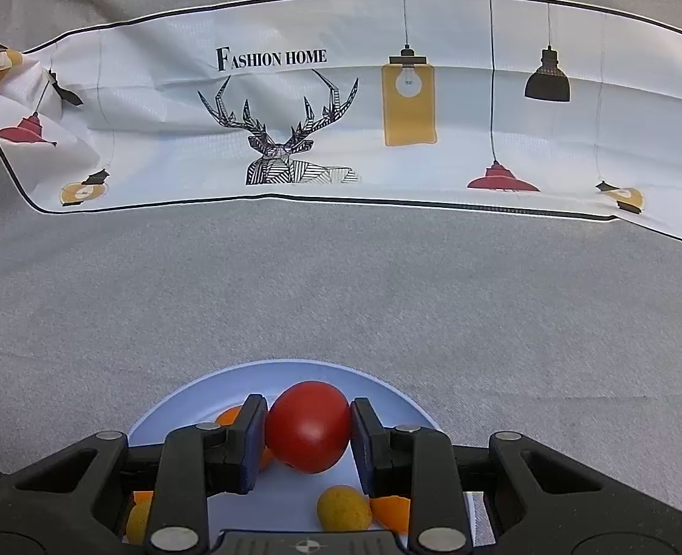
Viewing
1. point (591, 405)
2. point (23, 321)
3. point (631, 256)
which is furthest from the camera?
point (631, 256)

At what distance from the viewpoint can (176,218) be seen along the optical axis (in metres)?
0.432

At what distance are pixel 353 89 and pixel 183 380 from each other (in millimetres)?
380

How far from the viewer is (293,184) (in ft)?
1.528

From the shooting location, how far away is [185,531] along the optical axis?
55 millimetres

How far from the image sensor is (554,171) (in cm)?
48.4

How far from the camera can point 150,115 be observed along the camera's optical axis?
51.4 cm

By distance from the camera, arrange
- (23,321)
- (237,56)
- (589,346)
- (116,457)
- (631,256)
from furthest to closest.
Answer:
(237,56) > (631,256) > (23,321) > (589,346) > (116,457)

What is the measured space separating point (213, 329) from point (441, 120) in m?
0.362

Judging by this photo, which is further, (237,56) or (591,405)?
(237,56)

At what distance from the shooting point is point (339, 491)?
8.46 inches

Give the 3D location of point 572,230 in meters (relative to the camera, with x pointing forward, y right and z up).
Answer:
(0.402, 0.228, 0.049)

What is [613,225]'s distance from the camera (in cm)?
40.6

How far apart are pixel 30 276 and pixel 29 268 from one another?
0.046ft

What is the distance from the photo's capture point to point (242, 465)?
94 mm

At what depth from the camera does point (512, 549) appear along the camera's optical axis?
0.168ft

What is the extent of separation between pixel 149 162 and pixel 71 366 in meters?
0.315

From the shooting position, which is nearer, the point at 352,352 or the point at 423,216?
the point at 352,352

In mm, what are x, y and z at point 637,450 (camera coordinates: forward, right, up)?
(233, 196, -109)

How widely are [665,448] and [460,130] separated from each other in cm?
40.8

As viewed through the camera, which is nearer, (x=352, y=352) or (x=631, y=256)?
(x=352, y=352)

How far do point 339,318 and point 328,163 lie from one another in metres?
0.228

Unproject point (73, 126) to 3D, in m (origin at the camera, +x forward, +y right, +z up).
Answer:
(0.506, -0.353, 0.209)
